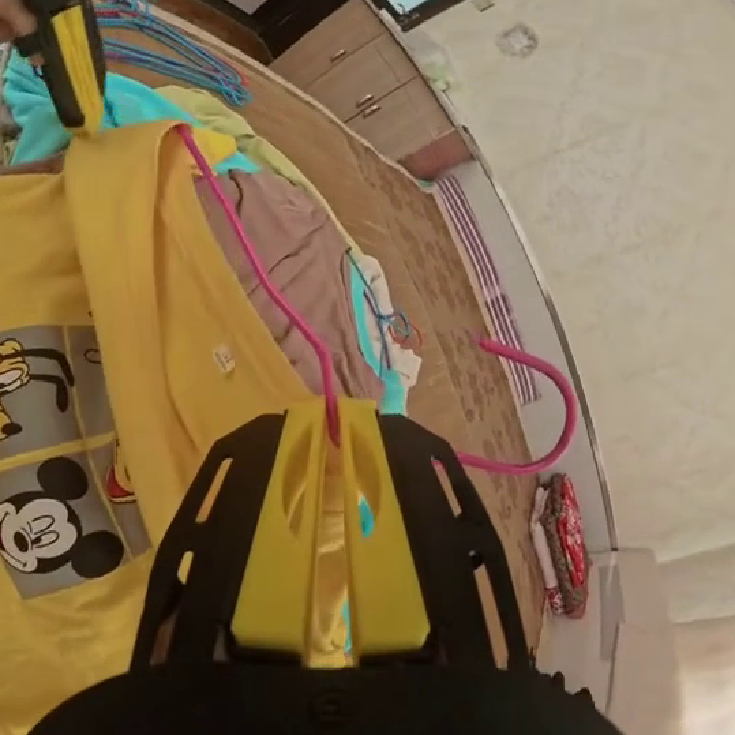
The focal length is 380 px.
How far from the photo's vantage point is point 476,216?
1926 millimetres

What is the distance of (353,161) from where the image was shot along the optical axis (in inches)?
44.17

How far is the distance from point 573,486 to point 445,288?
1288mm

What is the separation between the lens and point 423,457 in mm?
94

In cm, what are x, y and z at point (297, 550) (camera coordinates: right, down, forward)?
(-1.3, 3.6, 6.8)

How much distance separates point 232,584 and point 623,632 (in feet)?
6.344

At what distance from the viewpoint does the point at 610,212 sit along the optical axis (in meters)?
1.643

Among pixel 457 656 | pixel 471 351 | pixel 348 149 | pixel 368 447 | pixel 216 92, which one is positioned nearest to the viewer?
pixel 457 656

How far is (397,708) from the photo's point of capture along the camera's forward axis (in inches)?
1.55

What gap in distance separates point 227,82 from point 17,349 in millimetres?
703

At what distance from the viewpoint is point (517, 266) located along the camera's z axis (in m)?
1.878

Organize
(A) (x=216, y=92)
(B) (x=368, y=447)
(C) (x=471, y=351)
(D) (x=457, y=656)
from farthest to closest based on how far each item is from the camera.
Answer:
(C) (x=471, y=351) → (A) (x=216, y=92) → (B) (x=368, y=447) → (D) (x=457, y=656)

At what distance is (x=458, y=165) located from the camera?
1890 mm

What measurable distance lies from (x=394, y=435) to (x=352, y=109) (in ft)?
6.928

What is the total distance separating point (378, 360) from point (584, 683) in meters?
1.474

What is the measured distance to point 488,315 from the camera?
6.275 feet

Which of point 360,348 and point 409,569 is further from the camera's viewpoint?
point 360,348

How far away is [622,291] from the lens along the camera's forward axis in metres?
1.668

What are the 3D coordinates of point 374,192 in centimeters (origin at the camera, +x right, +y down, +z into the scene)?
(3.0, -55.4, 116.0)

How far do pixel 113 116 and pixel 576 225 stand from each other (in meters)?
1.988

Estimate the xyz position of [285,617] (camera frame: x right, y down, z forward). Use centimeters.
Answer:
(-1.3, 4.3, 5.6)

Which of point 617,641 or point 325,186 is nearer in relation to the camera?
point 325,186

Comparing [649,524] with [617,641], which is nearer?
[617,641]
